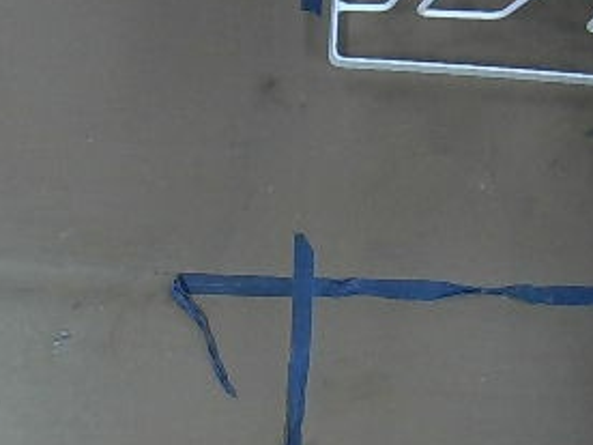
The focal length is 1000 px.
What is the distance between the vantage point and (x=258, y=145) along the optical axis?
500mm

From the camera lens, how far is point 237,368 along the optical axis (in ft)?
1.61

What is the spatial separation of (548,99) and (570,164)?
34 mm

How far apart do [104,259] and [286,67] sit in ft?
0.43

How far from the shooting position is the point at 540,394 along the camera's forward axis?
1.658 ft

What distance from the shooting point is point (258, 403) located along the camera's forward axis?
491 millimetres

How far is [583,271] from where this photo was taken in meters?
0.51

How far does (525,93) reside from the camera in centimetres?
51.5

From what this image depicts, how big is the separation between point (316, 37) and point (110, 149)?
115 mm

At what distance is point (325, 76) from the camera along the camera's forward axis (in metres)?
0.51

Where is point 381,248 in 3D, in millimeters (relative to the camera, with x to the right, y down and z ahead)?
(42, 13, 502)

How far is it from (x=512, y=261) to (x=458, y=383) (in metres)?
0.07

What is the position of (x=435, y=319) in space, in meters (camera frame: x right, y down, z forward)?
(0.069, 0.049, 0.503)

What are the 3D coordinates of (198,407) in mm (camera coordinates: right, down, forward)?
(-48, 91, 488)

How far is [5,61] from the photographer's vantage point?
0.49 metres

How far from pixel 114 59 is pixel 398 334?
195 mm

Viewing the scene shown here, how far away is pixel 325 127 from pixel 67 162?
12.8 cm

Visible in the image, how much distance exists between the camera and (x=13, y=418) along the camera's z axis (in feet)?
1.57
